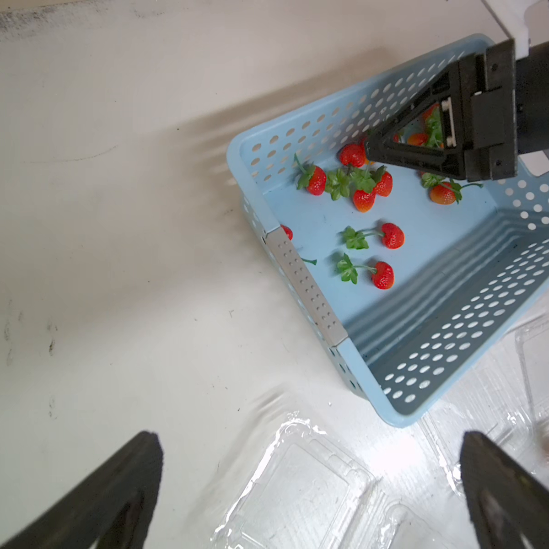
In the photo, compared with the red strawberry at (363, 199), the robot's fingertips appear lower.
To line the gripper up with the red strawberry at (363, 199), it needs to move 5 cm right.
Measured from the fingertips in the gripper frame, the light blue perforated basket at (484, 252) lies 19 cm right, 5 cm down and 25 cm forward.
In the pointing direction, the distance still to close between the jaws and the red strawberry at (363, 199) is 24 cm.
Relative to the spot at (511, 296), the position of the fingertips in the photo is lower.
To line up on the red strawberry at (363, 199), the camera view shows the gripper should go up.
